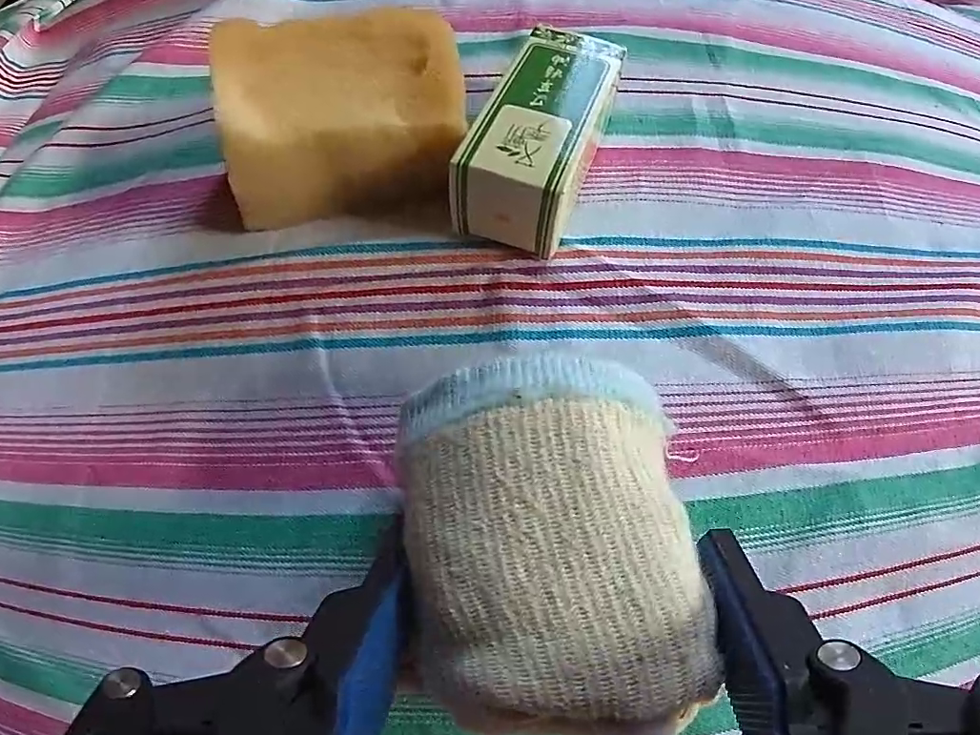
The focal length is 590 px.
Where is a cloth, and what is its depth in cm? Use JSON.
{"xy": [564, 606], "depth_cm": 9.2}
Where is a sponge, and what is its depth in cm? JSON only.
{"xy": [336, 115], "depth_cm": 13.1}
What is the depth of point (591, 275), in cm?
16.1
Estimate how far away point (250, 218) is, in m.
0.153
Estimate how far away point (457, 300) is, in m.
0.157
